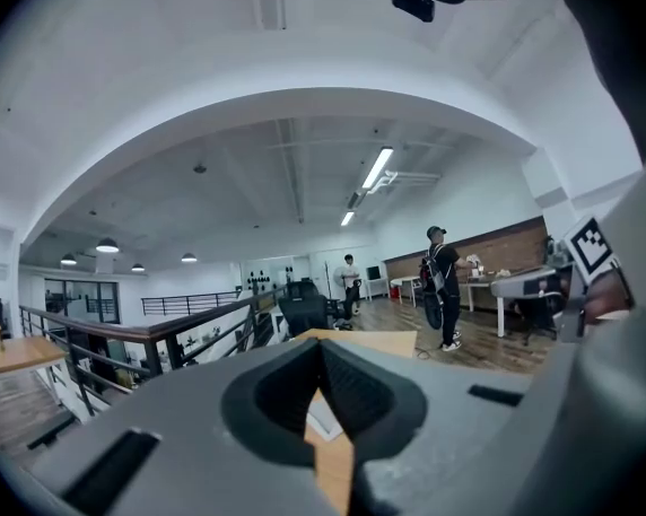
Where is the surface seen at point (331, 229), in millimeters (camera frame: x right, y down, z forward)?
(287, -957, 5688)

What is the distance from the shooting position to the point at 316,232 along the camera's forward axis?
559.3 cm

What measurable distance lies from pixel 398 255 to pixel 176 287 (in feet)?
24.16

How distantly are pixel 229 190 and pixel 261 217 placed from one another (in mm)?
1720

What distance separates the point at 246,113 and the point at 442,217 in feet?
13.07

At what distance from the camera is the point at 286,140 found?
247.3cm

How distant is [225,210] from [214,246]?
132.5cm

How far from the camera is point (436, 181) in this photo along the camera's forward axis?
3.20 meters

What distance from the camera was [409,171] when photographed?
346.8cm

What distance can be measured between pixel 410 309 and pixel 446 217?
230.9 centimetres

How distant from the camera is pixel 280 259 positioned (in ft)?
17.35

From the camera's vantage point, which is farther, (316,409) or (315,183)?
(315,183)

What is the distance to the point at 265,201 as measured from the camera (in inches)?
177.39

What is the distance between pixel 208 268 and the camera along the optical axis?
493.1cm

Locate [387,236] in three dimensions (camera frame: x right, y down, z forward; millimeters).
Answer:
(2243, -737, 5643)

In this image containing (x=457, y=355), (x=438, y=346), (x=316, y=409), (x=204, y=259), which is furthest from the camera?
(x=204, y=259)

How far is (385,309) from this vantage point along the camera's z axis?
4.33 metres

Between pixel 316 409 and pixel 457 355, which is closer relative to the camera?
pixel 316 409

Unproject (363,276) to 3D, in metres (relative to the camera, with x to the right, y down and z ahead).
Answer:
(1.333, 0.605, 5.568)

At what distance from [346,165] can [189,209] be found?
4.29 metres

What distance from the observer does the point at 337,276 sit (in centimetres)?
532.4

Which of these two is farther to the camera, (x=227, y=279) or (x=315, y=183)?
(x=227, y=279)

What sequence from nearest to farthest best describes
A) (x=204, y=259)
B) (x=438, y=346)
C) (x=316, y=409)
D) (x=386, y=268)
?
1. (x=316, y=409)
2. (x=438, y=346)
3. (x=204, y=259)
4. (x=386, y=268)
